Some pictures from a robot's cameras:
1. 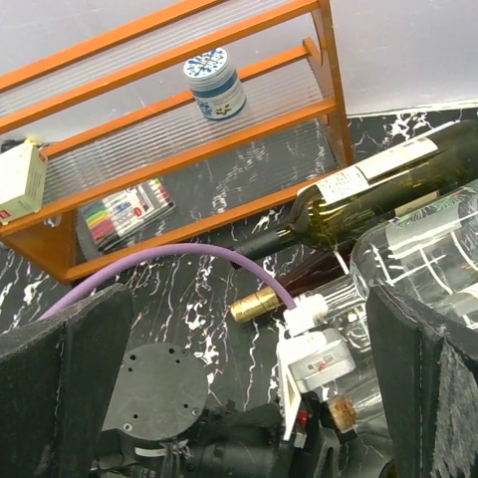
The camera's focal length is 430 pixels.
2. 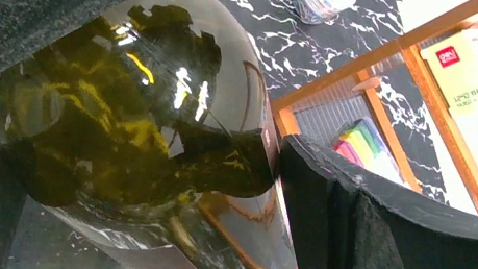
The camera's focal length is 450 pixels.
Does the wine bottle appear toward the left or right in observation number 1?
right

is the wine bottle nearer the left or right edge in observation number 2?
left

